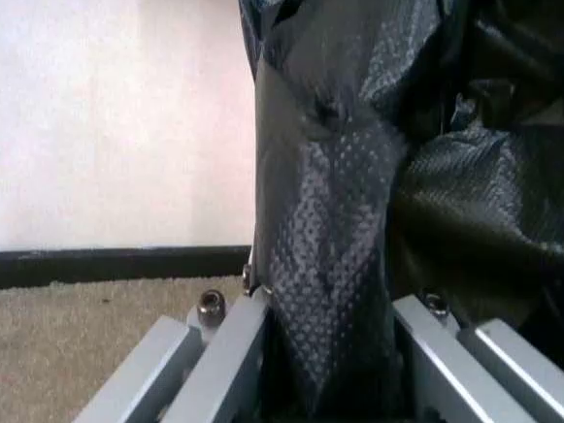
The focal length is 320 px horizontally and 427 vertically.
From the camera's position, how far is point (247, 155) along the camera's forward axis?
1.455ft

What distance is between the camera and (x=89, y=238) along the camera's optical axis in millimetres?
442

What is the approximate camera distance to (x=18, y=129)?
0.330 meters

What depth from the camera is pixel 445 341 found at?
0.075 metres

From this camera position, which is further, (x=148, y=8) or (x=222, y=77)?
(x=222, y=77)

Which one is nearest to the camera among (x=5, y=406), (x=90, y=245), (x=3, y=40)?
(x=3, y=40)

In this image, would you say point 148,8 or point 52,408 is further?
point 52,408

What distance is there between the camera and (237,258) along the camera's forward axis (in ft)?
1.792

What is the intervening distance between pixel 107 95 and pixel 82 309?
0.854ft

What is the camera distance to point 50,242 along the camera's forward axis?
1.385 feet

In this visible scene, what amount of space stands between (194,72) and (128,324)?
302 mm

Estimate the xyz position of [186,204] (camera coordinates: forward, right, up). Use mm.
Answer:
(455, -138, 8)

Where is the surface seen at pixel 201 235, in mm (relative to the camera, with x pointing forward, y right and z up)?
(496, -127, -28)

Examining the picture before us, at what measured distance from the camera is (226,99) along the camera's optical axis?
0.394 metres

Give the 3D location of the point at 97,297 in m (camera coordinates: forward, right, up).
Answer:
(0.479, -0.286, -0.100)

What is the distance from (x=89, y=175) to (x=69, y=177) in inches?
0.89

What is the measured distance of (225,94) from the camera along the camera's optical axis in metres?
0.390

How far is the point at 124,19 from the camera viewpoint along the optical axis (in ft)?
1.026

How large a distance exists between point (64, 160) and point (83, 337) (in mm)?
196

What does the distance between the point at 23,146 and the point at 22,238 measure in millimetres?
115

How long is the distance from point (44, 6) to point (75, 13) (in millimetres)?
25

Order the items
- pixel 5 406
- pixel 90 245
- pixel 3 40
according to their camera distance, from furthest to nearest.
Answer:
pixel 90 245 → pixel 5 406 → pixel 3 40

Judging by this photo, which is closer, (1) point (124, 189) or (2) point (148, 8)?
(2) point (148, 8)
